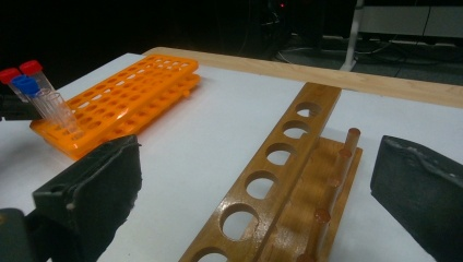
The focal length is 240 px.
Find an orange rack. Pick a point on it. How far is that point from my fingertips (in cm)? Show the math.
Where the fingertips would meet: pixel (249, 144), depth ~ 11.2 cm
Orange rack: pixel (115, 108), depth ~ 32.9 cm
Ahead = object depth - fingertip depth = 32.9 - 11.2 = 21.7 cm
Right of the fingertips ~ -17.0 cm
Down from the fingertips ~ -3.7 cm
Total distance = sqrt(ahead**2 + right**2 + down**2) = sqrt(21.7**2 + (-17.0)**2 + (-3.7)**2) = 27.8 cm
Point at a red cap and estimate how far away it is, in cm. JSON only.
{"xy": [31, 67], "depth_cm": 29.6}
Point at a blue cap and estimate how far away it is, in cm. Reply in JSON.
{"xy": [23, 82], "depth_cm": 26.7}
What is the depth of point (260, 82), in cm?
42.0
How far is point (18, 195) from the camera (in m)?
0.29
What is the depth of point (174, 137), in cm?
33.9
